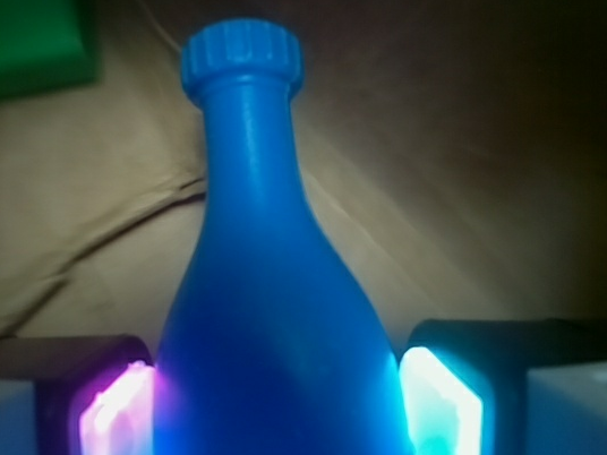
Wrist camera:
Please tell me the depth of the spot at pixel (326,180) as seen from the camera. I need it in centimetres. 10.0 centimetres
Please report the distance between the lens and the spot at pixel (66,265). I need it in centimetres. 8.4 centimetres
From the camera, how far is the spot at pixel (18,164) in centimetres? 8.2 centimetres
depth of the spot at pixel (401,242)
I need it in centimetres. 10.4 centimetres
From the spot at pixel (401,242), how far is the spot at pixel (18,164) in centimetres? 10.0 centimetres
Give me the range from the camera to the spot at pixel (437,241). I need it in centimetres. 10.6 centimetres
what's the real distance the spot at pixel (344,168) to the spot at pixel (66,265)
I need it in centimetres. 7.5 centimetres
